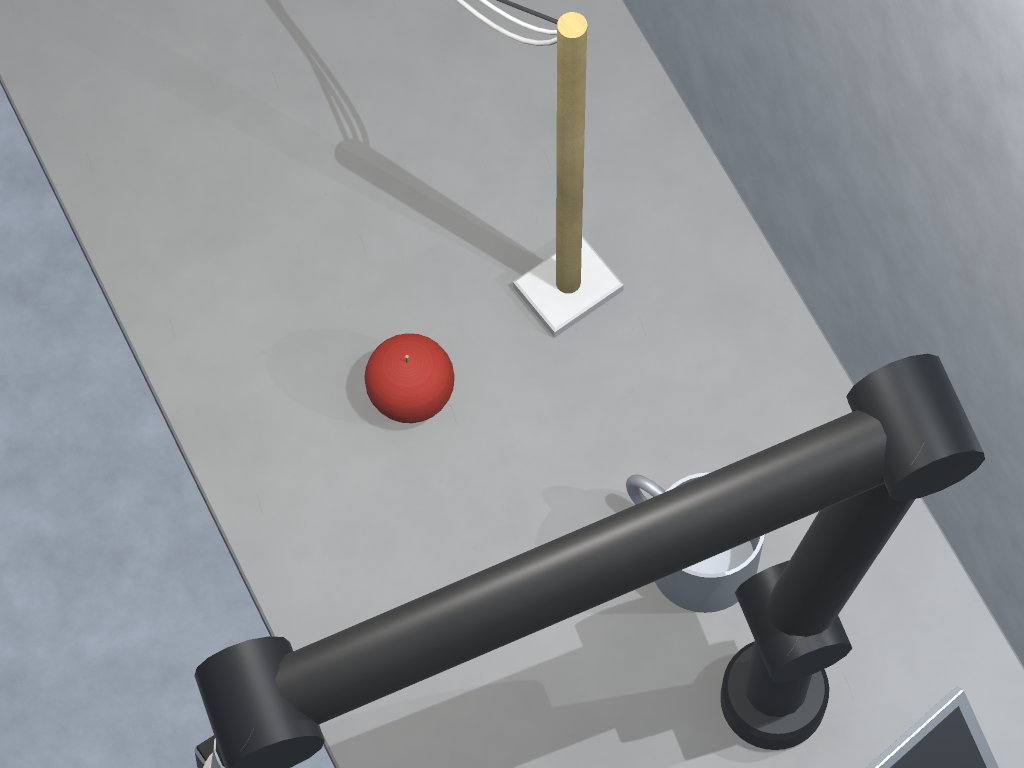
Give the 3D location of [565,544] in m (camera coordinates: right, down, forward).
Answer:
(0.033, 0.098, 1.683)

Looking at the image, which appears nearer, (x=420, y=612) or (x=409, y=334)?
(x=420, y=612)

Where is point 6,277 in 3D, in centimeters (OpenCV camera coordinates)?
(-56.5, -11.9, 309.2)

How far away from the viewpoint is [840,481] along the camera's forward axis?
65.64 inches

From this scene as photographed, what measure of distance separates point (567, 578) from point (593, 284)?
0.635 meters

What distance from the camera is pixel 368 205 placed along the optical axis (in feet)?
7.622

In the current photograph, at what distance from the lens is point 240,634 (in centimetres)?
292.4

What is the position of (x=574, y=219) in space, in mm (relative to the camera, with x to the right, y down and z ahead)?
(49, -128, 2150)

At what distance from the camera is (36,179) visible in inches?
123.64

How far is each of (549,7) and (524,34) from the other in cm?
3.4

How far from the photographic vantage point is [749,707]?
2111 millimetres

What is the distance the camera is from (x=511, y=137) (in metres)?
2.347

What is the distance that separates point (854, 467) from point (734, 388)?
0.591m

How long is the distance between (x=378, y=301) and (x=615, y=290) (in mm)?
196

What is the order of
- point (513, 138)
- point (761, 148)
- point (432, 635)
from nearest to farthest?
point (432, 635) < point (513, 138) < point (761, 148)

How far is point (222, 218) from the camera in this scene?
232.0cm

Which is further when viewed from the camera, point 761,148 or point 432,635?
point 761,148

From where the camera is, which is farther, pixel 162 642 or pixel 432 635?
pixel 162 642

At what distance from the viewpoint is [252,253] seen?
230.7 centimetres

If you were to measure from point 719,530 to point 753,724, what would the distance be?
1.545 ft

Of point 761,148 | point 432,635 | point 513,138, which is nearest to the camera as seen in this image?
point 432,635

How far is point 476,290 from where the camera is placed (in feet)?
7.516

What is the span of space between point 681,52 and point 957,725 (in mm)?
1169
